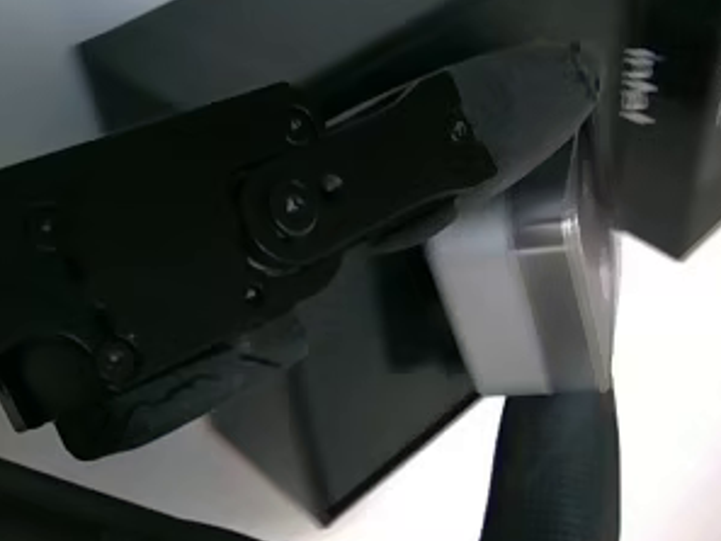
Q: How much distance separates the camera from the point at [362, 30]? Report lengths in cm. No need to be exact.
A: 14 cm
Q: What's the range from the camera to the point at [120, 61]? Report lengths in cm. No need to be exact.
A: 14 cm
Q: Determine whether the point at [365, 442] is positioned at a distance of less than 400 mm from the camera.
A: Yes
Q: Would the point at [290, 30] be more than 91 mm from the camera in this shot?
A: Yes
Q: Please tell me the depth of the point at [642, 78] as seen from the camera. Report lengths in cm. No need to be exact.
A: 22 cm
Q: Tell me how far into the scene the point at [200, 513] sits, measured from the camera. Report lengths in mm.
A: 218 mm
